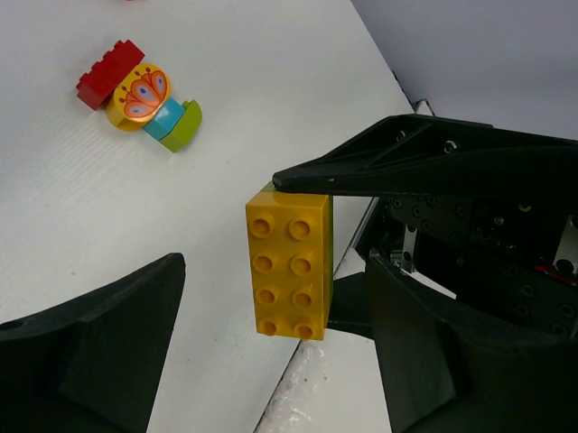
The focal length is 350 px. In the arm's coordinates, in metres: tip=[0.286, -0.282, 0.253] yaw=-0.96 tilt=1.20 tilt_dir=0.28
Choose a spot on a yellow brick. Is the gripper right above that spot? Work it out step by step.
Yellow brick: at (287, 225)
Going straight down, the gripper lands at: (272, 262)
Error right in the picture ~ -0.004 m
Error up in the picture ~ 0.014 m
Picture right, in the arm's axes = (cos(yaw), sin(yaw)) = (cos(-0.96), sin(-0.96)) = (0.574, -0.819)
Picture up, in the arm's axes = (-sin(yaw), cos(yaw)) = (0.819, 0.574)
Move = error right * picture right + error up * picture up = -0.004 * (0.574, -0.819) + 0.014 * (0.819, 0.574) = (0.009, 0.011) m
Goal = tip + move = (0.286, -0.282) + (0.009, 0.011) = (0.295, -0.271) m
Distance to move = sqrt(0.009**2 + 0.011**2) = 0.014 m
Lined up (within 0.02 m)? 0.014 < 0.02, so yes
